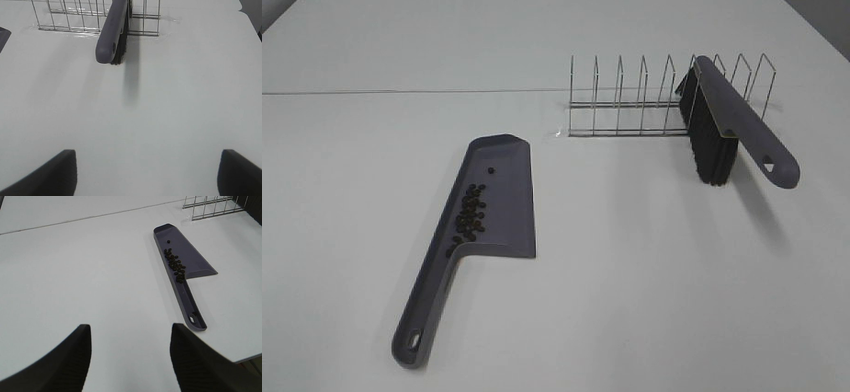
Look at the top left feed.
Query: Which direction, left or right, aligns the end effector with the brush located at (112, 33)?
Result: left
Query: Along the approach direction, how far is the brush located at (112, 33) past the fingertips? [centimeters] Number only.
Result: 29.2
